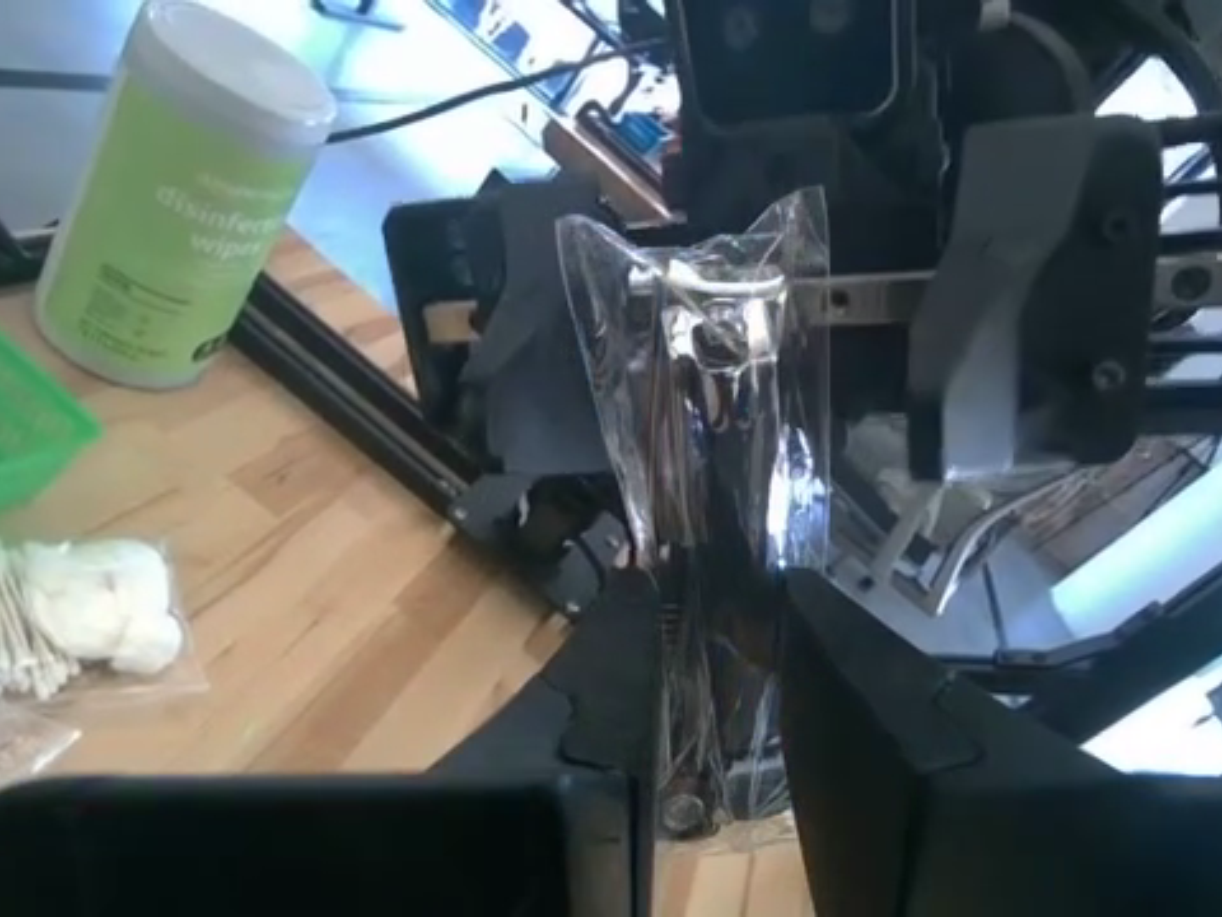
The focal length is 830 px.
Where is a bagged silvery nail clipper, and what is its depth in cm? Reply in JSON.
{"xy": [701, 342], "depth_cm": 9.5}
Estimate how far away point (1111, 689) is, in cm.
54.2
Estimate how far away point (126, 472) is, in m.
0.477
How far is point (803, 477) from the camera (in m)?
0.100
